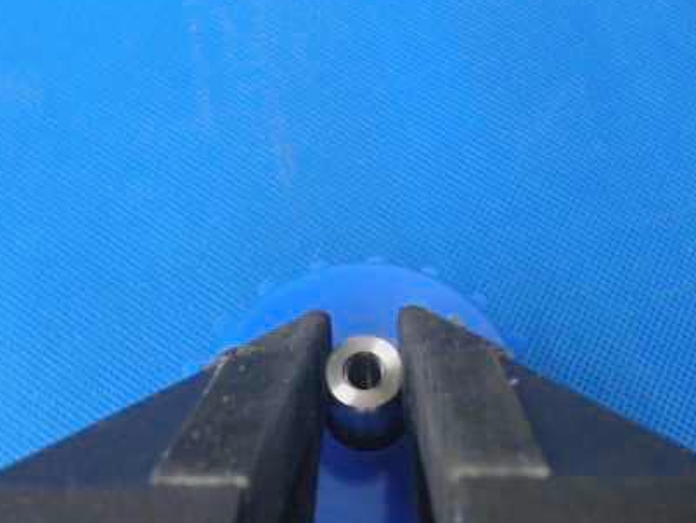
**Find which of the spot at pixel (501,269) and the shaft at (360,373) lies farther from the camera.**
Between the shaft at (360,373) and the spot at pixel (501,269), the one that lies farther from the camera is the spot at pixel (501,269).

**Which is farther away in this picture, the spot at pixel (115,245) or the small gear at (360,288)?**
Out of the spot at pixel (115,245) and the small gear at (360,288), the one further from the camera is the spot at pixel (115,245).

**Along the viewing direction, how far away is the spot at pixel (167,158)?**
Along the camera's viewing axis, the spot at pixel (167,158) is 23.4 centimetres out.

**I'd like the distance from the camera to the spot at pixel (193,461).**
In camera coordinates, the spot at pixel (193,461) has a depth of 9.6 centimetres.

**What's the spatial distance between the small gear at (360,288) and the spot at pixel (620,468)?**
Taking depth into account, the small gear at (360,288) and the spot at pixel (620,468) are 8.7 centimetres apart.

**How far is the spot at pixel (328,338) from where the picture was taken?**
Relative to the camera, the spot at pixel (328,338) sits at a depth of 14.7 centimetres.

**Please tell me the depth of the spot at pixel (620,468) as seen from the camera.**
The distance between the lens and the spot at pixel (620,468) is 9.2 centimetres.

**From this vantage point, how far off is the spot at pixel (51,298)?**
The camera sees the spot at pixel (51,298) at a depth of 22.0 centimetres.

